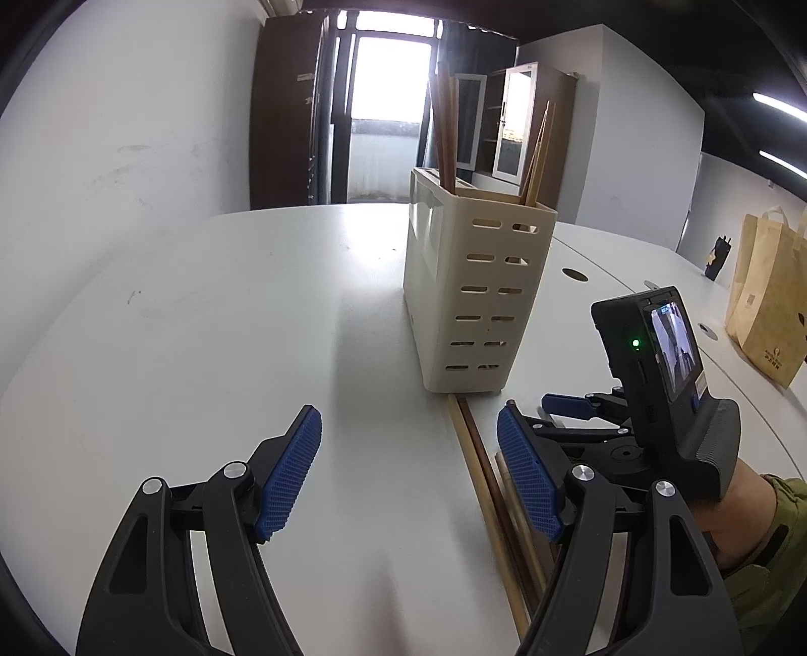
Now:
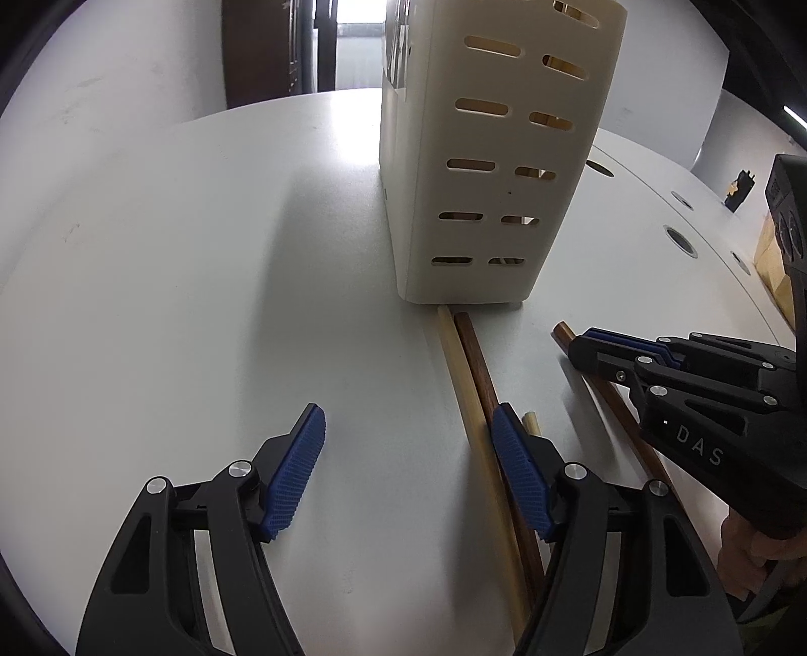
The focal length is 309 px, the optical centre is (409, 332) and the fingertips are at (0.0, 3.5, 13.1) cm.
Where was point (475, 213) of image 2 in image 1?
[470, 341]
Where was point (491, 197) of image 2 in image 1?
[478, 332]
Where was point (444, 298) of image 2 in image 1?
[453, 389]
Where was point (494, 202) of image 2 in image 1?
[480, 335]
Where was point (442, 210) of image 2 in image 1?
[452, 340]
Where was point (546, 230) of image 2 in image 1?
[511, 347]
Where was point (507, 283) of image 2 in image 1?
[490, 380]
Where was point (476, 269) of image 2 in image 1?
[471, 372]
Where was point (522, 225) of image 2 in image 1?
[497, 345]
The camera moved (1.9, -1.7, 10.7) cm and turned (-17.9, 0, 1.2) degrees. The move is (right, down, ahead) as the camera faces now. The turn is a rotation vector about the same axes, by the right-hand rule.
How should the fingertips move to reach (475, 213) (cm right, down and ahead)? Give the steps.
Same point in image 1: (470, 341)
Lens distortion: too large to triangulate
Estimated depth ≈ 12.0 cm
Right of the camera ≈ 2.8 cm
Down from the camera ≈ -4.9 cm
From the fingertips = (right, down, depth) - fingertips = (2.8, -4.9, 12.0) - (0.0, 3.5, 13.1) = (2.8, -8.4, -1.1) cm
If I closed now, would that point be between the fingertips? no
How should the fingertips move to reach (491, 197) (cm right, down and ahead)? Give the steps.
Same point in image 1: (478, 332)
Lens distortion: too large to triangulate
Estimated depth ≈ 11.2 cm
Right of the camera ≈ 3.3 cm
Down from the camera ≈ -5.4 cm
From the fingertips = (right, down, depth) - fingertips = (3.3, -5.4, 11.2) - (0.0, 3.5, 13.1) = (3.3, -8.9, -1.9) cm
If I closed now, would that point be between the fingertips? no
